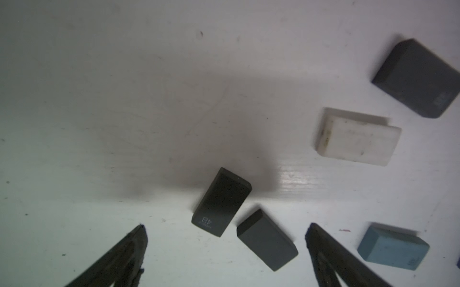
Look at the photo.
What lateral correction lines the TCP up with the off-white eraser at column 353, row 140?
A. right 7.8 centimetres
B. left 7.8 centimetres
Answer: A.
Project the fingertip-to-black eraser at column 261, row 234 vector onto the approach axis: how long is it? Use cm.
Answer: 1.6 centimetres
how far r the fingers from the teal storage box at column 387, row 247
A. 12.7 centimetres
B. 6.1 centimetres
Answer: A.
Across and up/down, how far is the black eraser at column 261, row 234 from where the TCP is pointing?
A. left 2.5 centimetres and up 2.4 centimetres
B. right 2.5 centimetres and down 2.4 centimetres
C. right 2.5 centimetres and up 2.4 centimetres
D. left 2.5 centimetres and down 2.4 centimetres
Answer: B.
